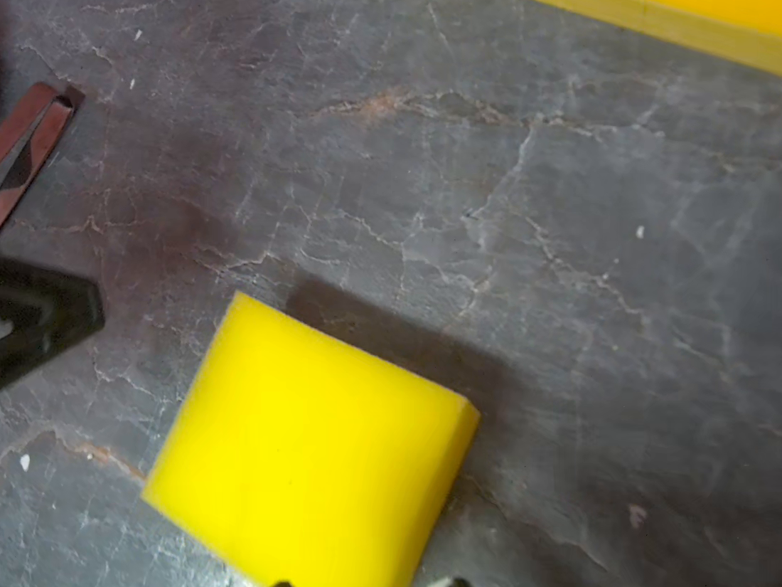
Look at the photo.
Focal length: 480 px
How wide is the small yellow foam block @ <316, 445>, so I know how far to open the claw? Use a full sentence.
Side to side, the width of the small yellow foam block @ <316, 445> is about 8.8 cm.

